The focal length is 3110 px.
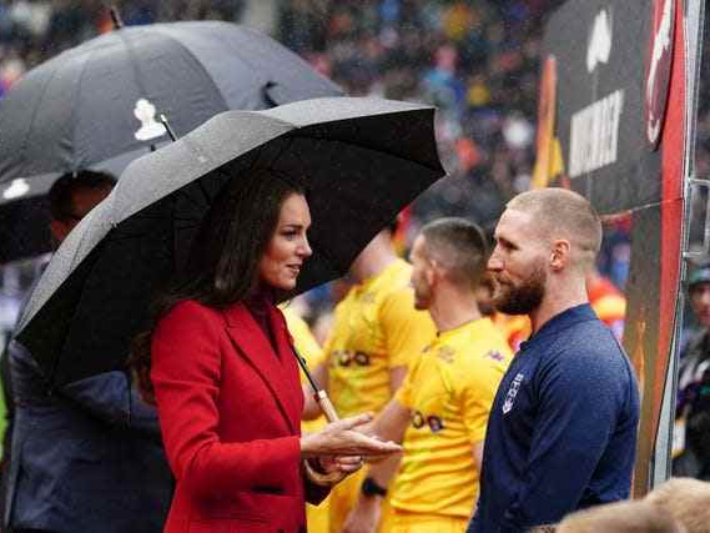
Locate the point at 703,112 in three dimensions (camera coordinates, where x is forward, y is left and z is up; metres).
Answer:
(49.82, -5.58, 2.46)

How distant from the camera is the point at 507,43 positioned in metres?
55.0

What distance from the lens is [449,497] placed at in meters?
10.7

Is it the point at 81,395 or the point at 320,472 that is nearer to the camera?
the point at 320,472

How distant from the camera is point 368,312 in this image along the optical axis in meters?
12.8

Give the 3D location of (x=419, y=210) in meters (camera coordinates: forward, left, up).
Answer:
(46.47, -0.97, 0.84)

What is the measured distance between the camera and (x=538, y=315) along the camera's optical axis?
7907mm

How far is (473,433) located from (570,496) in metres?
3.01

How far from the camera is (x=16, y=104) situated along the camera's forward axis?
36.9ft

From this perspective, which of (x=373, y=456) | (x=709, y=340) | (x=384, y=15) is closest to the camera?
(x=373, y=456)

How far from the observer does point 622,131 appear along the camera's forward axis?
33.5 feet

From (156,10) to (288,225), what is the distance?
43998 mm

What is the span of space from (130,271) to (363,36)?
4707cm

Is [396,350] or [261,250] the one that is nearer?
[261,250]

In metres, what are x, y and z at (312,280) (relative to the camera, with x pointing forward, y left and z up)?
(9.66, 0.13, -0.04)

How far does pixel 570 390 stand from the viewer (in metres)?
7.38

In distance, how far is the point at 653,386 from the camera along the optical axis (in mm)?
8954

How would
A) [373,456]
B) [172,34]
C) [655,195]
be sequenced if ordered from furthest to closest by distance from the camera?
[172,34] > [655,195] > [373,456]

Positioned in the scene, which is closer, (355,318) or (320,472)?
(320,472)

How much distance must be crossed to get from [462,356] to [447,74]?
4318cm

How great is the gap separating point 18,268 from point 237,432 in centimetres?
3685

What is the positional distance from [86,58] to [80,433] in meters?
1.97

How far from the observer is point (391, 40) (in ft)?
180
